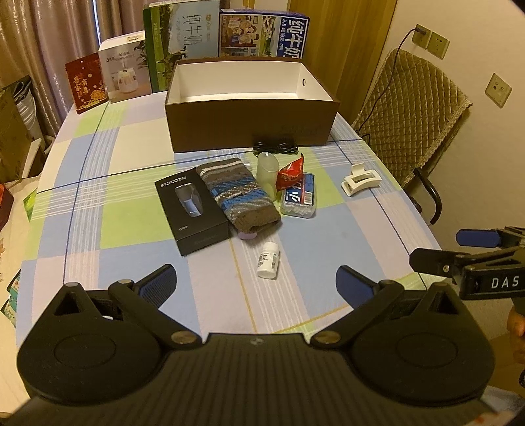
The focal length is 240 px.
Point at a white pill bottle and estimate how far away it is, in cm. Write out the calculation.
Location: (268, 259)
Edges: (265, 278), (271, 242)
Size in pixels = √((271 − 265)² + (278 − 242)²) = 36 px
Real size ≈ 5.3 cm
Distance = focal length × real size ÷ size in pixels = 240 × 5.3 ÷ 36 = 35.3 cm
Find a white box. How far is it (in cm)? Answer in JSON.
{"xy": [123, 53], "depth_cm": 48.8}
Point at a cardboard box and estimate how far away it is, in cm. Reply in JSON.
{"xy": [221, 102], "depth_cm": 40.9}
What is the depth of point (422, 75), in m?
0.662
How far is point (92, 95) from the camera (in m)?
0.548
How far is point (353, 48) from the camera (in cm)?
81.4
